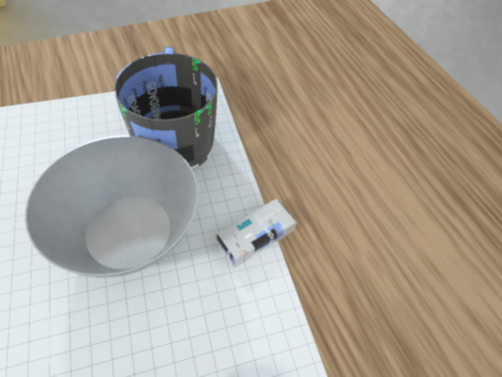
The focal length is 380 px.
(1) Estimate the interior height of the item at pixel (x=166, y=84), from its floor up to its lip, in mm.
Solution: 61 mm.
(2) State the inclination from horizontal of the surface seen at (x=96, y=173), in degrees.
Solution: 62 degrees.
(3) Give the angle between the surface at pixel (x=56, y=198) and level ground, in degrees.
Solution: 64 degrees.
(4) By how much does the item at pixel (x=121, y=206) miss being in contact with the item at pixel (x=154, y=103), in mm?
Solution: 4 mm.
